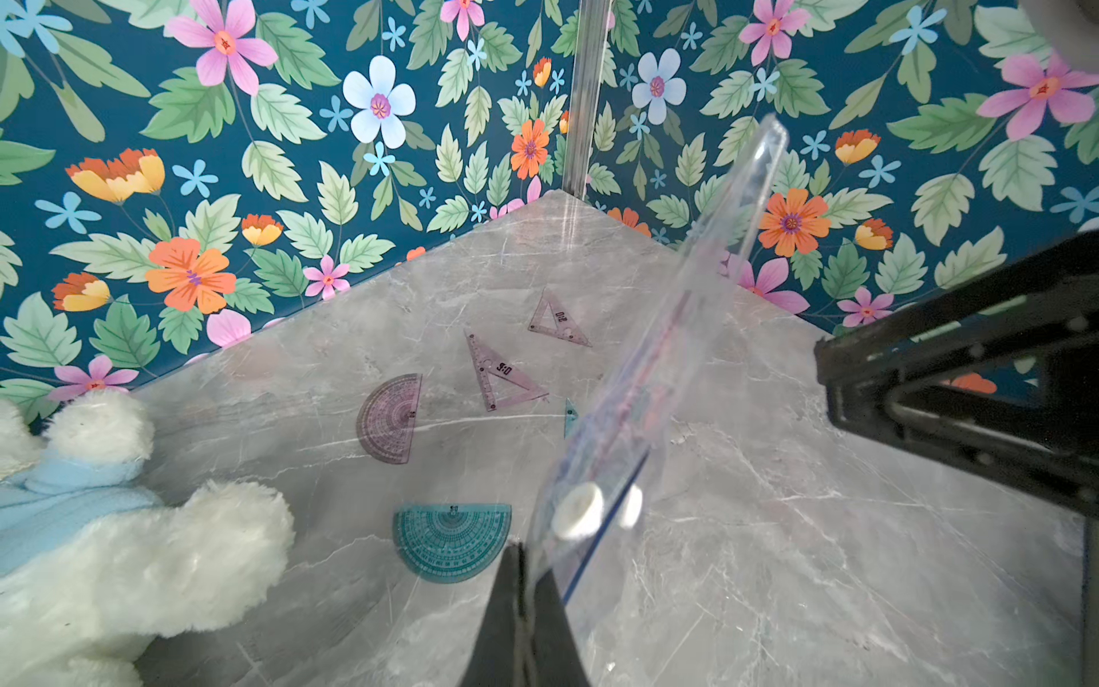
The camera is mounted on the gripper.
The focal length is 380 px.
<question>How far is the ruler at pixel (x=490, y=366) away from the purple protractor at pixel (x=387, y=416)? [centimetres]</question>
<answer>12.0 cm</answer>
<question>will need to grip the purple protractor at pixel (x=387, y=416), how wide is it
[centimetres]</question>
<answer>5.8 cm</answer>
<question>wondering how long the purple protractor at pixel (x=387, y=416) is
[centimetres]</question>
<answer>8.6 cm</answer>
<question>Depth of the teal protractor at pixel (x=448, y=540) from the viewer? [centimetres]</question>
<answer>31.7 cm</answer>
